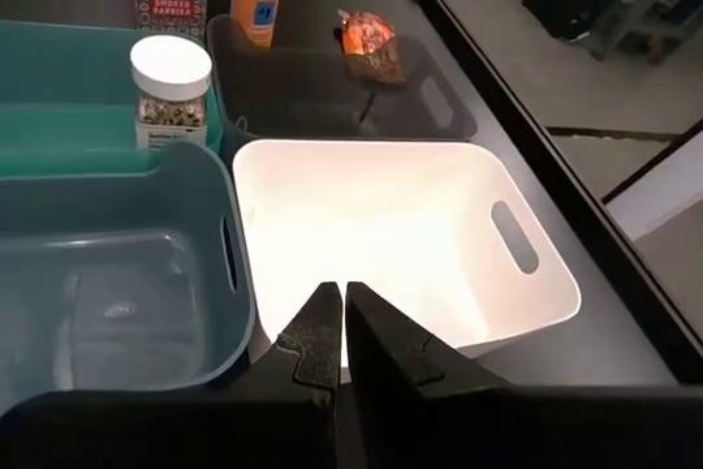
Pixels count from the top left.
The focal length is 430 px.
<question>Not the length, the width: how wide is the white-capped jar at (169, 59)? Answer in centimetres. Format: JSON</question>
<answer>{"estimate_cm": 3.8}</answer>
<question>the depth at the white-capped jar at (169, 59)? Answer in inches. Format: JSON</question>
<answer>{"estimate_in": 9.4}</answer>
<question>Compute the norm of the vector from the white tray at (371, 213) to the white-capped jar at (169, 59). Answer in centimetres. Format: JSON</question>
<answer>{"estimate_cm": 18.6}</answer>
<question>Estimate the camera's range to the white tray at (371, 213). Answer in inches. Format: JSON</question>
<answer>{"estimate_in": 13.5}</answer>
